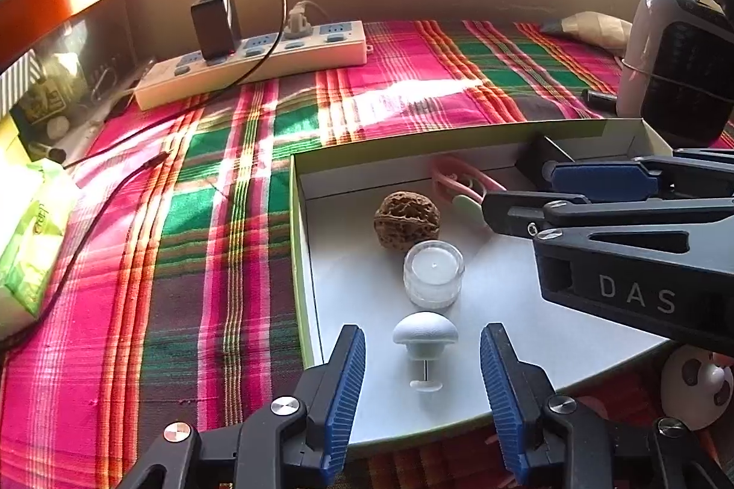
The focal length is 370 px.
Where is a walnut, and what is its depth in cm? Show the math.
Location: (409, 218)
Edges: (375, 232), (436, 206)
Span in pixels = sqrt((436 - 375)^2 + (232 - 206)^2) = 66 px
Real span ≈ 3.1 cm
Distance from the camera = focal length * real span / span in pixels = 370 * 3.1 / 66 = 17.4 cm
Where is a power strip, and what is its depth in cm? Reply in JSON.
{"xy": [332, 46], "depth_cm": 31.0}
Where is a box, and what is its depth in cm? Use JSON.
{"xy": [345, 277], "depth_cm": 17.6}
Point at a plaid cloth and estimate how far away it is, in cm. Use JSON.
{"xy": [171, 321], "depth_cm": 15.8}
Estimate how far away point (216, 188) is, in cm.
21.8
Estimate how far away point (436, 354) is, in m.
0.138
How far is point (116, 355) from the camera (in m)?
0.141
